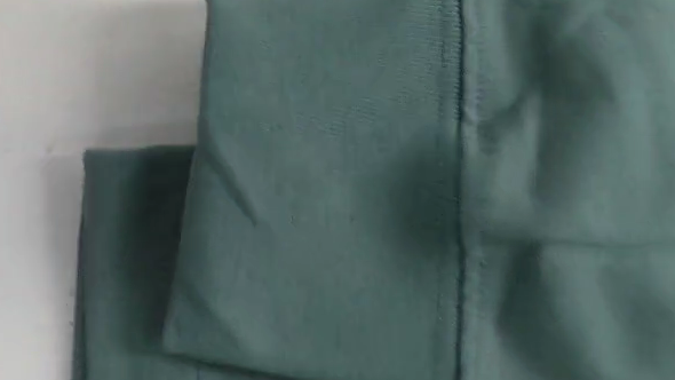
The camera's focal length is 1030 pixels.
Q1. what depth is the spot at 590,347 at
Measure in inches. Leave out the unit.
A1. 8.0

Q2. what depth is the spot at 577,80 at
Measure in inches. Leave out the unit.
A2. 8.7

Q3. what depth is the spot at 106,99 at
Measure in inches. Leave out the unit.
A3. 8.7

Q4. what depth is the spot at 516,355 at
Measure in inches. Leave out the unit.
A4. 7.9

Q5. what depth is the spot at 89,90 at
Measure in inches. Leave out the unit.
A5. 8.7

